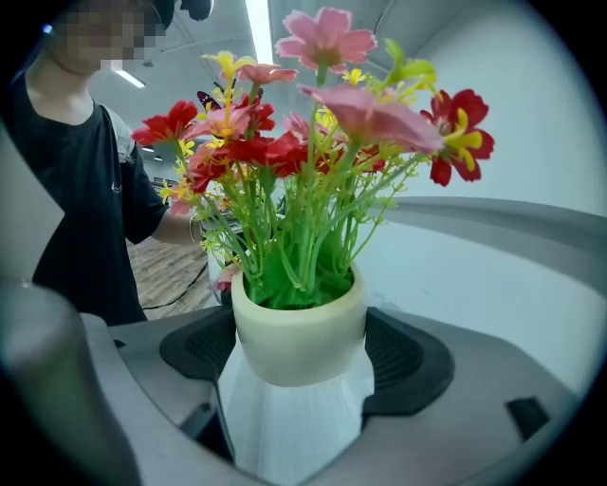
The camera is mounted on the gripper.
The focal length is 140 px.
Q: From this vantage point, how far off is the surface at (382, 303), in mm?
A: Around 957 mm.
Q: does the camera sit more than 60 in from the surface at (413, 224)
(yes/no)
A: No
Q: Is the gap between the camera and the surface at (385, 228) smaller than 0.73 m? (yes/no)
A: No
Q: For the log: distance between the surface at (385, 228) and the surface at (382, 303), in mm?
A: Close to 636 mm.
